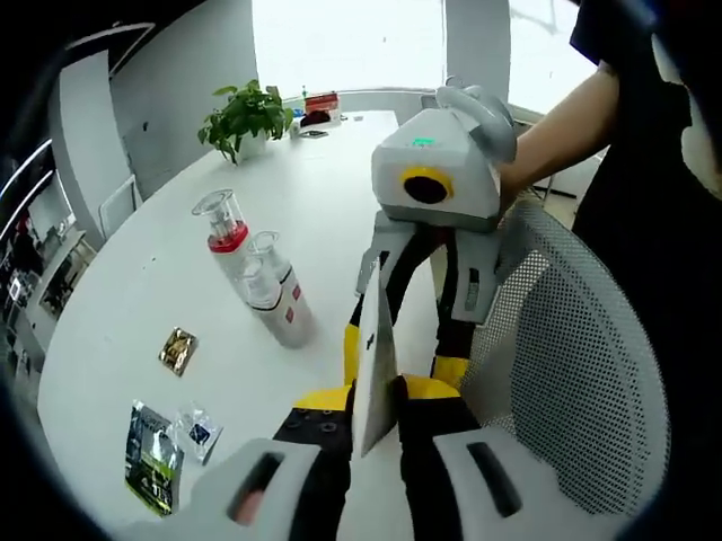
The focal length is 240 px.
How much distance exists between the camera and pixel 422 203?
13.0cm

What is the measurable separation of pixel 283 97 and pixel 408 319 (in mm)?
2468

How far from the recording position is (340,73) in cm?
164.6

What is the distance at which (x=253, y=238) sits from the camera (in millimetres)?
210

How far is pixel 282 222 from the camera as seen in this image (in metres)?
0.444

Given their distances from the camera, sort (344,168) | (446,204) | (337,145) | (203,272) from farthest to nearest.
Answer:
(337,145) → (344,168) → (203,272) → (446,204)

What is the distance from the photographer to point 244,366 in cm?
24.0

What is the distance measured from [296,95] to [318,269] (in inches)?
90.91

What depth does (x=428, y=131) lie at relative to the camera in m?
0.103

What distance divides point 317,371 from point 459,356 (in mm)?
160

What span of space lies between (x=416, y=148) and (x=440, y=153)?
0.037 ft

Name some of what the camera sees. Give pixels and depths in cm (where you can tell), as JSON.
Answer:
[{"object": "green sachet", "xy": [152, 457]}, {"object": "white table", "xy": [135, 293]}, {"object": "grey mesh chair", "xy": [575, 372]}, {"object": "gold sachet", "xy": [177, 349], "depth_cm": 24.7}, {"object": "red-collared bottle", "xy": [226, 231], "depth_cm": 19.6}, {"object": "potted plant", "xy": [246, 113], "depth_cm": 63.6}]

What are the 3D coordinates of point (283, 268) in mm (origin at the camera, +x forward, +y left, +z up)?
(220, 80, 1)

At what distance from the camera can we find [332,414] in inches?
3.32

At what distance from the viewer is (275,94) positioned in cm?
72.4

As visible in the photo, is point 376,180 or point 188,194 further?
point 188,194

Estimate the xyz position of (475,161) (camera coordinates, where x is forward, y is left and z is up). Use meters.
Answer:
(0.095, -0.051, 0.051)

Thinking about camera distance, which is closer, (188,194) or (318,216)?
(318,216)
